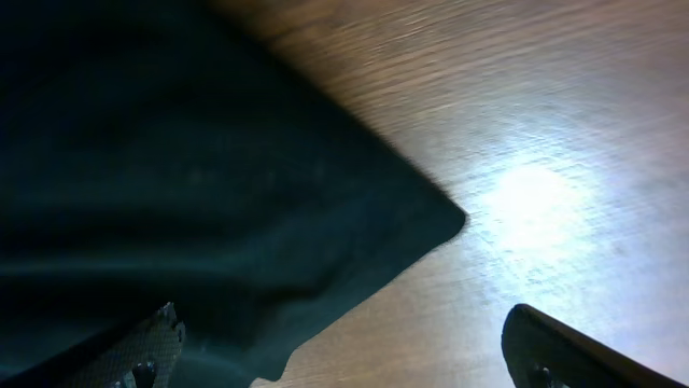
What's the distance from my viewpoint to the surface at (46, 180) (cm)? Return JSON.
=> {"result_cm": 14.6}
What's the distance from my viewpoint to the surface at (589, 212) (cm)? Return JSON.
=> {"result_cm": 15.8}
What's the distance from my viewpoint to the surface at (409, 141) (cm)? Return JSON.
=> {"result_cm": 14.3}
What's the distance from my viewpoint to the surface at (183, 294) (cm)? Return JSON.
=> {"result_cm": 17.4}
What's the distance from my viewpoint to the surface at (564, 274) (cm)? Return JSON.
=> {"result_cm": 17.3}
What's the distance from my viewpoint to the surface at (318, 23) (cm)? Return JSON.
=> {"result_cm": 12.4}
